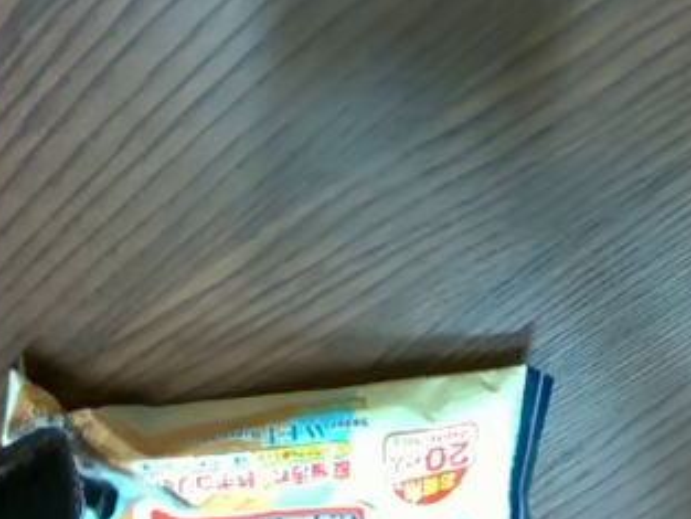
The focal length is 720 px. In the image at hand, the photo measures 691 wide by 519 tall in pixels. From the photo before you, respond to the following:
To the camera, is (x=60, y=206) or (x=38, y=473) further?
(x=60, y=206)

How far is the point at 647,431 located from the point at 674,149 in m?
0.131

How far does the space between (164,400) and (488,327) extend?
0.468 ft

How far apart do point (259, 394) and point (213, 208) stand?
0.281 ft

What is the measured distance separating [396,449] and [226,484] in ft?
0.229

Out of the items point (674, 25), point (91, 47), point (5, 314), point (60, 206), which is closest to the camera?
point (674, 25)

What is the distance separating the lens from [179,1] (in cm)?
25.0

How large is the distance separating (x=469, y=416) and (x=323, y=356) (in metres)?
0.065

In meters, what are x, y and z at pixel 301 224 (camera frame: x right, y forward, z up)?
(-0.016, 0.282, 0.014)

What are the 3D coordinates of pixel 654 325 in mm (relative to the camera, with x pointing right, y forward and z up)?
(129, 289, -28)

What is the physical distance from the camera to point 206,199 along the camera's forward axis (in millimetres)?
280

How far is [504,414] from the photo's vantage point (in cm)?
29.1

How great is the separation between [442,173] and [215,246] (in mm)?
94

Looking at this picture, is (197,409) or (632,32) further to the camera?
(197,409)

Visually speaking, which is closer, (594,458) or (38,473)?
(38,473)

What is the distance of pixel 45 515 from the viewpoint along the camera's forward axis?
0.312 ft

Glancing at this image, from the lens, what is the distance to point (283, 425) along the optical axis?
0.978 feet

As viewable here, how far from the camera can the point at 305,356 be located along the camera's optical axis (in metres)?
0.307

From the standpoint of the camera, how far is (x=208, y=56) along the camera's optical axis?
25.7 centimetres

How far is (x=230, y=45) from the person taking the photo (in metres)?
0.255

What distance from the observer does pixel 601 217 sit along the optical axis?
0.888ft

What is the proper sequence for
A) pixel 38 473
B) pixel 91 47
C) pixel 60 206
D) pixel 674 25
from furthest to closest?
pixel 60 206 → pixel 91 47 → pixel 674 25 → pixel 38 473

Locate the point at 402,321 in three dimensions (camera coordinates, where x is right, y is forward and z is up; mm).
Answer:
(24, 296, -25)
